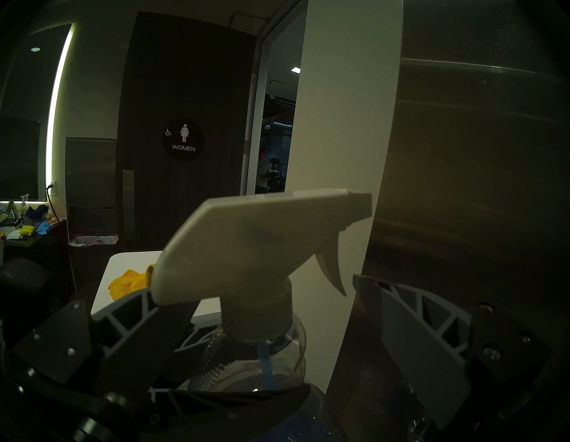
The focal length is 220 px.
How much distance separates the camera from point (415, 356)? 0.063 m
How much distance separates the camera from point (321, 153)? 0.359 m
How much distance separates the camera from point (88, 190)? 1.470 m
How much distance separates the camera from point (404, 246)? 0.169 m
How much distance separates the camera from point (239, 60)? 1.533 m
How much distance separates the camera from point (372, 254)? 0.199 m
